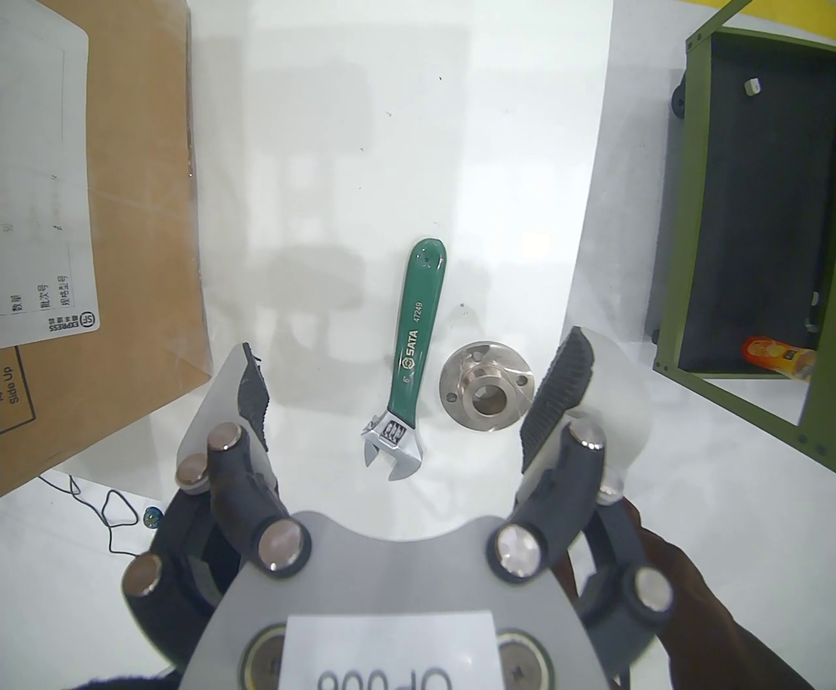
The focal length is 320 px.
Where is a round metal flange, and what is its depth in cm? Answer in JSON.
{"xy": [485, 394], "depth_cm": 17.5}
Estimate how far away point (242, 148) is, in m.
0.181
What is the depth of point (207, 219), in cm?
19.5
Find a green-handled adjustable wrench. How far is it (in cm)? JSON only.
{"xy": [419, 315], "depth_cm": 18.0}
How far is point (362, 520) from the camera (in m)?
0.231
